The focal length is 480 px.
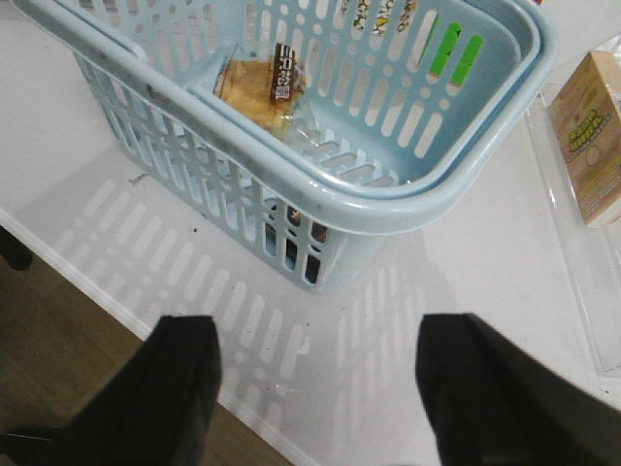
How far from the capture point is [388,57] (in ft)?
1.313

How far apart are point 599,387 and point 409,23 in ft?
1.060

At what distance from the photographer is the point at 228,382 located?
35.1 cm

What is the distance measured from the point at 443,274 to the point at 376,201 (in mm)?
224

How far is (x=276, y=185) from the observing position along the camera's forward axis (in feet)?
0.759

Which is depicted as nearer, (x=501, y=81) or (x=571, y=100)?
(x=501, y=81)

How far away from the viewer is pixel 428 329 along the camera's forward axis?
10.4 cm

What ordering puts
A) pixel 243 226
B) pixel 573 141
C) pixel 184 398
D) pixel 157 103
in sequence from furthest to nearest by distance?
pixel 573 141, pixel 243 226, pixel 157 103, pixel 184 398

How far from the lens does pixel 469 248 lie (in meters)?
0.436

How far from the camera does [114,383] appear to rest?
87 millimetres

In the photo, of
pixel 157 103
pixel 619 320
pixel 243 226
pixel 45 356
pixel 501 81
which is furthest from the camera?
pixel 45 356

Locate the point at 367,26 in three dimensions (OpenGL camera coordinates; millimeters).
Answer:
(49, 161, -396)

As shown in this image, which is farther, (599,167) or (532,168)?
(532,168)

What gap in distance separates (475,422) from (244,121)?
187 mm

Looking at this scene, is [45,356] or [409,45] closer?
[409,45]

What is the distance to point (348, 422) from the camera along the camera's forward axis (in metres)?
0.346

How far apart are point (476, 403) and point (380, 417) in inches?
11.50

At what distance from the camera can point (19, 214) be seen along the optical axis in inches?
15.78

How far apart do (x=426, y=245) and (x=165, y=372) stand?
36.8 centimetres

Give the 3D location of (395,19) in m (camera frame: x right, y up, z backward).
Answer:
(0.069, 0.158, -0.377)

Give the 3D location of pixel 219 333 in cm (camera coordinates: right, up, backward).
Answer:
(-6.8, -8.6, -36.9)

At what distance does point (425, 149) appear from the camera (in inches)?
17.41
